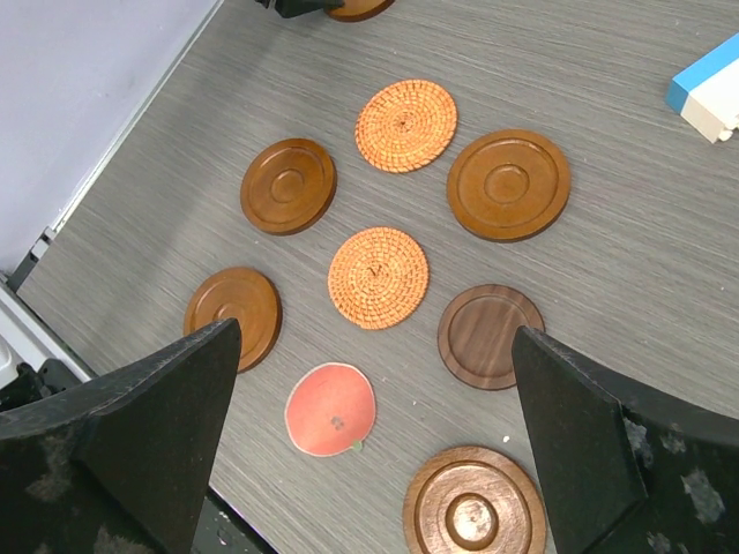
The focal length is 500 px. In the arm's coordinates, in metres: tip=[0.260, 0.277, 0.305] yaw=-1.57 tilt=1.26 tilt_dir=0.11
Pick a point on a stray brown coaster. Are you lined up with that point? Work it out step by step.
Stray brown coaster: pixel (489, 311)
Where the gripper would land if lowered vertically: (489, 417)
Error right in the image: about 0.007 m
Error up in the image: about 0.087 m
Image right, in the arm's axes = (cos(yaw), sin(yaw)) = (cos(-1.57), sin(-1.57)) = (0.001, -1.000)
Image up, in the arm's axes = (-sin(yaw), cos(yaw)) = (1.000, 0.001)
Move = error right * image right + error up * image up = 0.007 * (0.001, -1.000) + 0.087 * (1.000, 0.001) = (0.087, -0.007) m
New position = tip + move = (0.260, 0.277) + (0.087, -0.007) = (0.347, 0.270) m
Length of the move = sqrt(0.087^2 + (-0.007)^2) = 0.087 m
Lined up (within 0.02 m)? 0.087 >= 0.02, so no
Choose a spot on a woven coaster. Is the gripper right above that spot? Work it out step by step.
Woven coaster: pixel (380, 270)
Where the gripper would land if lowered vertically: (489, 417)
Error right in the image: about -0.090 m
Error up in the image: about 0.135 m
Image right, in the arm's axes = (cos(yaw), sin(yaw)) = (cos(-1.57), sin(-1.57)) = (0.001, -1.000)
Image up, in the arm's axes = (-sin(yaw), cos(yaw)) = (1.000, 0.001)
Move = error right * image right + error up * image up = -0.090 * (0.001, -1.000) + 0.135 * (1.000, 0.001) = (0.135, 0.090) m
New position = tip + move = (0.260, 0.277) + (0.135, 0.090) = (0.395, 0.367) m
Length of the move = sqrt(0.135^2 + 0.090^2) = 0.162 m
Lined up (within 0.02 m)? 0.162 >= 0.02, so no
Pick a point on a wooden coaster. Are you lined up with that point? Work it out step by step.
Wooden coaster: pixel (509, 172)
Where the gripper would land if lowered vertically: (489, 417)
Error right in the image: about 0.036 m
Error up in the image: about 0.215 m
Image right, in the arm's axes = (cos(yaw), sin(yaw)) = (cos(-1.57), sin(-1.57)) = (0.001, -1.000)
Image up, in the arm's axes = (-sin(yaw), cos(yaw)) = (1.000, 0.001)
Move = error right * image right + error up * image up = 0.036 * (0.001, -1.000) + 0.215 * (1.000, 0.001) = (0.215, -0.036) m
New position = tip + move = (0.260, 0.277) + (0.215, -0.036) = (0.475, 0.241) m
Length of the move = sqrt(0.215^2 + (-0.036)^2) = 0.218 m
Lined up (within 0.02 m)? 0.218 >= 0.02, so no
